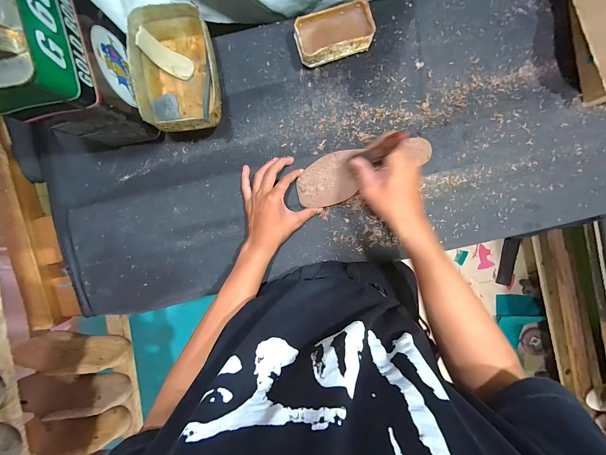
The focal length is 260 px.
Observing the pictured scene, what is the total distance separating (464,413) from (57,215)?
0.665m

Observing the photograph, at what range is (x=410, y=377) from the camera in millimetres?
229

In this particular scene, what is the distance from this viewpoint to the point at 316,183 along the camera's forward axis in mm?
470

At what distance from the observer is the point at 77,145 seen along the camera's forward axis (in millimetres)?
481

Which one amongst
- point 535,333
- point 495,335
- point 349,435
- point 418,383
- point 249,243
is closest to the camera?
point 349,435

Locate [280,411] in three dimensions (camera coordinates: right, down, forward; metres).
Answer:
(-0.017, 0.141, 0.199)

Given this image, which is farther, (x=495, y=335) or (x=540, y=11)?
(x=540, y=11)

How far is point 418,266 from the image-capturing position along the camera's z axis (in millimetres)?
357

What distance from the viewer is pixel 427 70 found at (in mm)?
479

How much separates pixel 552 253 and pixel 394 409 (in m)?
1.258

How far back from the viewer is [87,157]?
49.1 cm

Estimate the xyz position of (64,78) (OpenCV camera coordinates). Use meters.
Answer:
(-0.253, -0.158, 0.277)

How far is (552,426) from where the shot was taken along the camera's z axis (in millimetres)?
218

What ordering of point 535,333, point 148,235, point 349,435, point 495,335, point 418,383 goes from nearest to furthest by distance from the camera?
point 349,435 < point 418,383 < point 495,335 < point 148,235 < point 535,333

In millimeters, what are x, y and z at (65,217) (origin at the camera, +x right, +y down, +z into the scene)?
(-440, -19, 483)

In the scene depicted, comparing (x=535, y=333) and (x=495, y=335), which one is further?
(x=535, y=333)

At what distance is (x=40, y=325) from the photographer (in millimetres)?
492

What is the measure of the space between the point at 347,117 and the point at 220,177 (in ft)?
0.877

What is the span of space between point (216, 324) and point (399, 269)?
325mm

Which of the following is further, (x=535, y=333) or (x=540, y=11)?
(x=535, y=333)

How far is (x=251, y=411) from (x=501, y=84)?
25.93 inches

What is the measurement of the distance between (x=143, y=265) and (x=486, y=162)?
66.8 centimetres

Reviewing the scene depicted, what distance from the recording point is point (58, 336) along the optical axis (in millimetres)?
521
